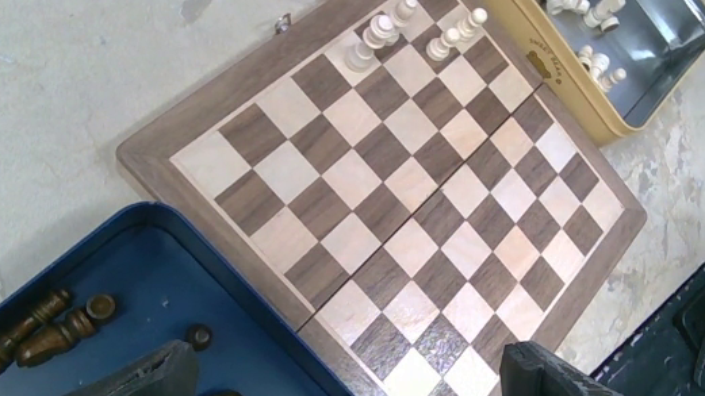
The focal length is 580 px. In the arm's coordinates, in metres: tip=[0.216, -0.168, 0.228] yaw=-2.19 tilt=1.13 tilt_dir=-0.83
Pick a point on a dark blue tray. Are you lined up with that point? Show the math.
Dark blue tray: pixel (144, 261)
Where the gripper would land, going straight down: (222, 384)
Error right in the image ≈ -0.050 m
Error up in the image ≈ 0.068 m
Image right, in the arm's axes = (cos(yaw), sin(yaw)) = (cos(-2.19), sin(-2.19)) = (-0.580, -0.814)
Image up, in the arm's axes = (-sin(yaw), cos(yaw)) = (0.814, -0.580)
Move = error right × image right + error up × image up = -0.050 × (-0.580, -0.814) + 0.068 × (0.814, -0.580) = (0.084, 0.001) m
New position = tip + move = (0.216, -0.168) + (0.084, 0.001) = (0.300, -0.167) m
Length of the move = √(0.084² + 0.001²) = 0.084 m
Lined up (within 0.02 m)? 0.084 ≥ 0.02, so no
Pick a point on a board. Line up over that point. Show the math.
Board: pixel (403, 191)
Where the gripper would land, going straight down: (222, 384)
Error right in the image ≈ 0.105 m
Error up in the image ≈ 0.126 m
Image right, in the arm's axes = (cos(yaw), sin(yaw)) = (cos(-2.19), sin(-2.19)) = (-0.580, -0.814)
Image up, in the arm's axes = (-sin(yaw), cos(yaw)) = (0.814, -0.580)
Move = error right × image right + error up × image up = 0.105 × (-0.580, -0.814) + 0.126 × (0.814, -0.580) = (0.042, -0.159) m
New position = tip + move = (0.216, -0.168) + (0.042, -0.159) = (0.258, -0.327) m
Length of the move = √(0.042² + (-0.159)²) = 0.164 m
Lined up before the move (within 0.02 m)? 0.164 ≥ 0.02, so no
